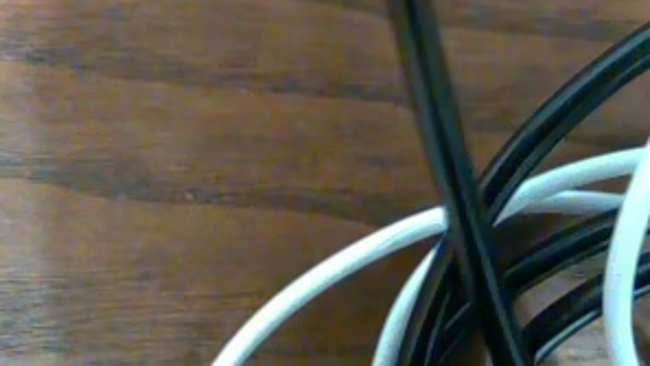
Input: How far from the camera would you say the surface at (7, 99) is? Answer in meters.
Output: 0.089
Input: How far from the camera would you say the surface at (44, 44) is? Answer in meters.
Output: 0.088
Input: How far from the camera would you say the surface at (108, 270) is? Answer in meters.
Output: 0.093
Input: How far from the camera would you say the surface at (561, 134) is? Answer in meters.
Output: 0.087
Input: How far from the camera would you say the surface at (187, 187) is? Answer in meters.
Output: 0.091
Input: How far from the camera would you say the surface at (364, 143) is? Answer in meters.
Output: 0.090
